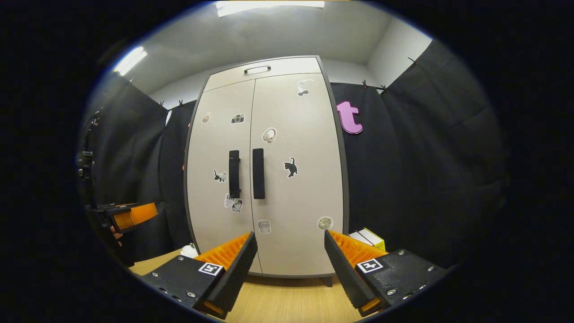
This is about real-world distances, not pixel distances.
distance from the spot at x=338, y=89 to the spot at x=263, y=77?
74.6 cm.
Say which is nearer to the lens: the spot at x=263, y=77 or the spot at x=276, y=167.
The spot at x=276, y=167.
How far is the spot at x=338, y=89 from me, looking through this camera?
93.2 cm.
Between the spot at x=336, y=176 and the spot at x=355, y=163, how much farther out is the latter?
44.1 cm.
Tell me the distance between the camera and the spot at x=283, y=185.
38.7 cm.
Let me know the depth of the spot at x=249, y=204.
38.8 cm.
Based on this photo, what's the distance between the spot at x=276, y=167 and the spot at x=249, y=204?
14.8 cm.
